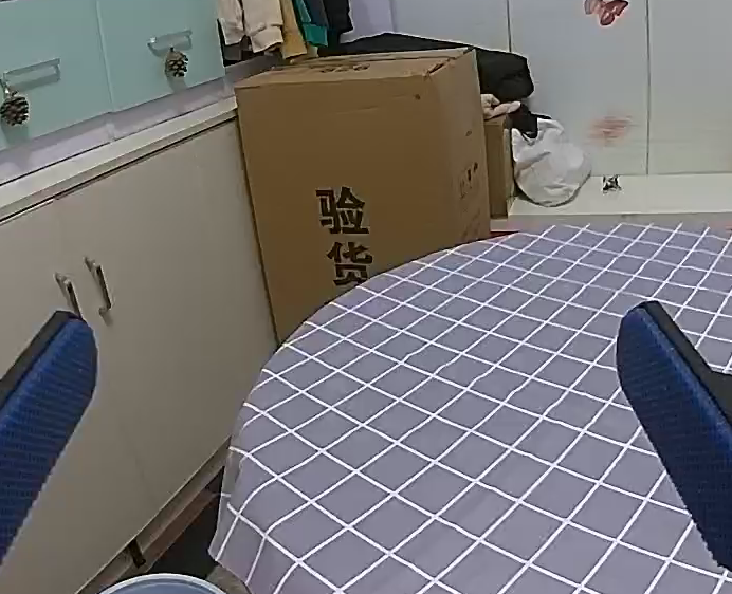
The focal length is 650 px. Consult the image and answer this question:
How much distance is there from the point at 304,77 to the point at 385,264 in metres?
0.41

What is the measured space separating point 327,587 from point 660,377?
0.933 feet

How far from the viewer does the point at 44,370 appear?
9.3 centimetres

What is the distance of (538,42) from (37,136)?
132.2 cm

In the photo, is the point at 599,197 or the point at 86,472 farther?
the point at 599,197

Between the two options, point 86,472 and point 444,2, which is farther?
point 444,2

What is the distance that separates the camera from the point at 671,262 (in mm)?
609

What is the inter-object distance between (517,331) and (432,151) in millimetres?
704

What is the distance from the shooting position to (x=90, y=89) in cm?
106.0

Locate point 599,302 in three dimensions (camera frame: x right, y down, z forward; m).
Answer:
(0.210, 0.012, 0.569)

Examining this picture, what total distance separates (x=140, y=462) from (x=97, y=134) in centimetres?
62.3

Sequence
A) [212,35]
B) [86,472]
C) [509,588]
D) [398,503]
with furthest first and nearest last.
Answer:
[212,35]
[86,472]
[398,503]
[509,588]

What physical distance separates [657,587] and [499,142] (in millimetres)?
1371

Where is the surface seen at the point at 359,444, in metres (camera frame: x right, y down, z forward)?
(-0.004, 0.103, 0.445)

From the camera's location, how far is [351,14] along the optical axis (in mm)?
1730

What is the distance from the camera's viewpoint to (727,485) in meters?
0.08

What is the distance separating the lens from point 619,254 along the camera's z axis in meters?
0.65

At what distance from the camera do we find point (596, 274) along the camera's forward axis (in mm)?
620

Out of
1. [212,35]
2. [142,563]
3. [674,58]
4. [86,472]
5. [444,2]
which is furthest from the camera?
[444,2]

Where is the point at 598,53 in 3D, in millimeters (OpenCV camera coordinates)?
(645, -641, 1616)

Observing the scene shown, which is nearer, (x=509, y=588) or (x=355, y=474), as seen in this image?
(x=509, y=588)

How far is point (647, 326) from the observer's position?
0.10 meters

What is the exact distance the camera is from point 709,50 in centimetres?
149.5
